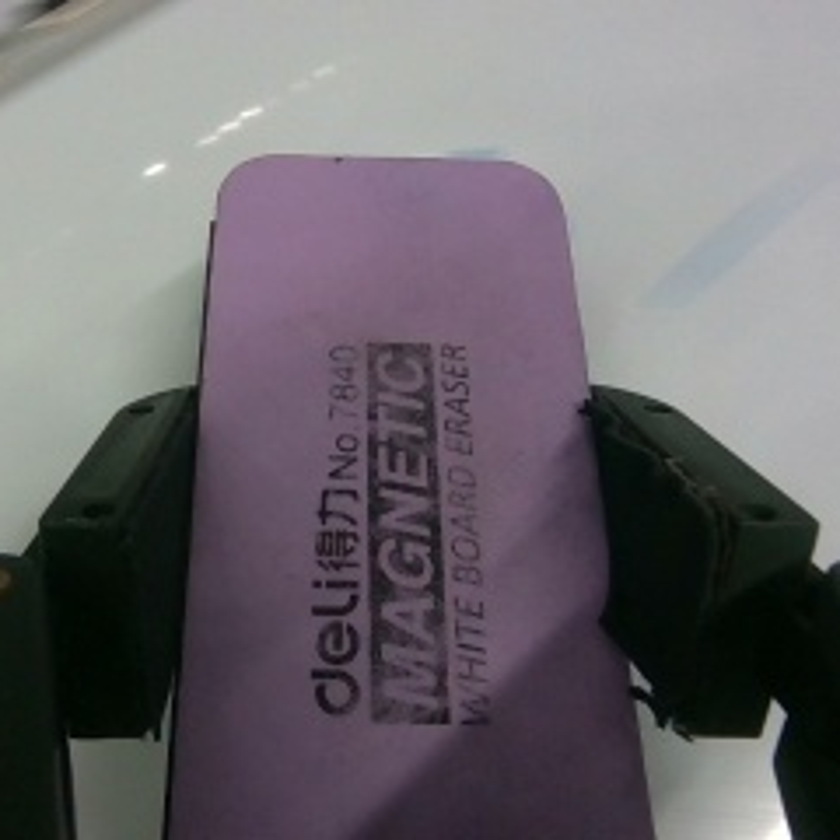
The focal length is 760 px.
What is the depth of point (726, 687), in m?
0.07
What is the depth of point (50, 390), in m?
0.13
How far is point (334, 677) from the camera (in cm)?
7.6
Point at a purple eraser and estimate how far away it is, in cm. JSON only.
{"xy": [407, 708], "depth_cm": 7.5}
